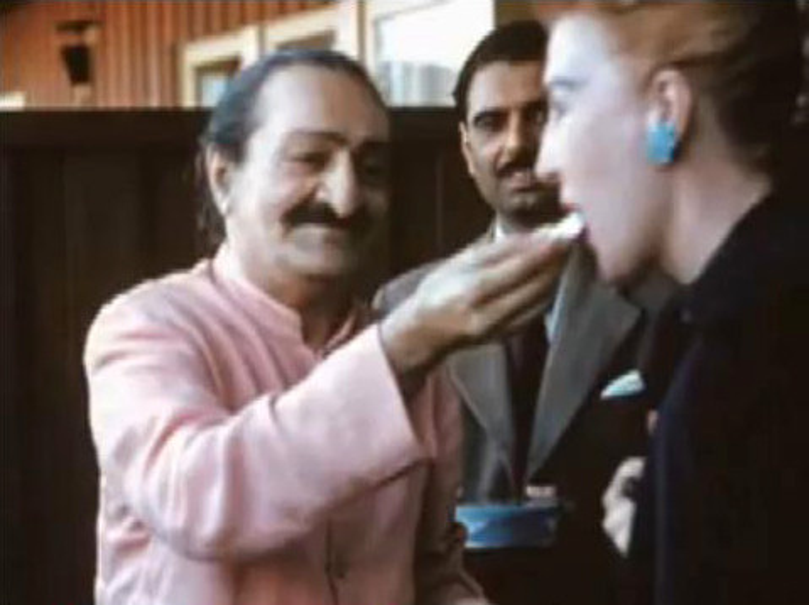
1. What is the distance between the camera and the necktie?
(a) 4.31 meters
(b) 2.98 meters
b
